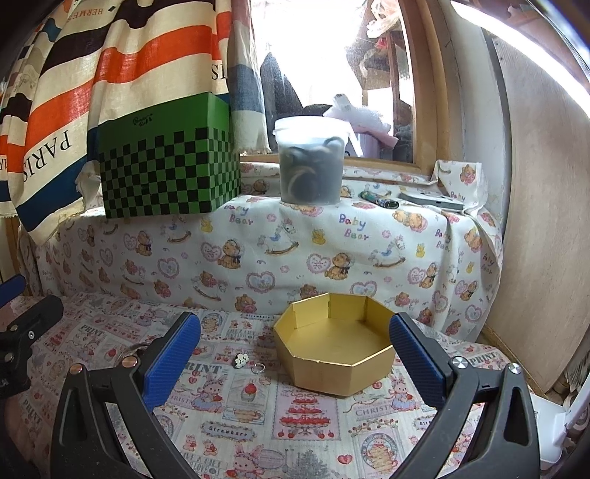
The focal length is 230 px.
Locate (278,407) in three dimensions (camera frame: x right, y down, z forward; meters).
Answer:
(-0.014, 0.136, 0.159)

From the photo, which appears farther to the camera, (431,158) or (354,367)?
(431,158)

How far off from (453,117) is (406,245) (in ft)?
0.96

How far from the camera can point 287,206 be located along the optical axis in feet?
0.82

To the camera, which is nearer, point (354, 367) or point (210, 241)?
point (354, 367)

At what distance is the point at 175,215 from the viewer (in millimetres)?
249

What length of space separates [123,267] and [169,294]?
0.09m

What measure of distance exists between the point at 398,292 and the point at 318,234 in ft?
0.45

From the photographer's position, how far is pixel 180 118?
187 mm

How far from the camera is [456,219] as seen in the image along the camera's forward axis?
23.9 centimetres

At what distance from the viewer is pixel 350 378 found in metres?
0.15

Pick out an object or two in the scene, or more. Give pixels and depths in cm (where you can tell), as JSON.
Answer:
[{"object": "green checkered box", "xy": [168, 170], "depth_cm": 20.9}, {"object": "thin ring", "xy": [259, 367]}, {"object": "lidded plastic tub", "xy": [311, 159], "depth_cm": 24.1}, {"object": "small white charm", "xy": [241, 360], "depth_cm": 20.6}]

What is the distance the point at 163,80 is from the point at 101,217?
24.4 centimetres

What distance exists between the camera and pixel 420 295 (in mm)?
276

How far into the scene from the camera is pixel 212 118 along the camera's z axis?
0.658ft

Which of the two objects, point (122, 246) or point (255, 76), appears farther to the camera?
point (122, 246)

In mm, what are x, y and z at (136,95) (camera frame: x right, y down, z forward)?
(-281, -270, 254)

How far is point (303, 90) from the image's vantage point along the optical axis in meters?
0.62
